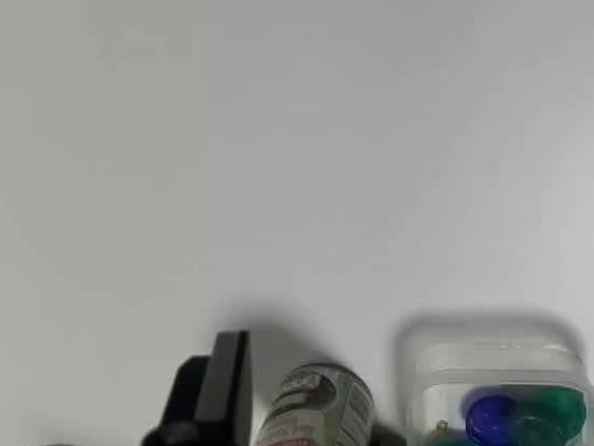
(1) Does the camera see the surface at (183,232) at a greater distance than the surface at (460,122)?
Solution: yes
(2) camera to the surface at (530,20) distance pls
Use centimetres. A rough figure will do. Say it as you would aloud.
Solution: thirty-nine centimetres
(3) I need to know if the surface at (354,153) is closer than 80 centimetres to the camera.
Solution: yes
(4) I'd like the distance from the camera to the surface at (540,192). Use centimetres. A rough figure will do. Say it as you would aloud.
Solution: forty-three centimetres
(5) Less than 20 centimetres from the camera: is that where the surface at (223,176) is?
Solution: no
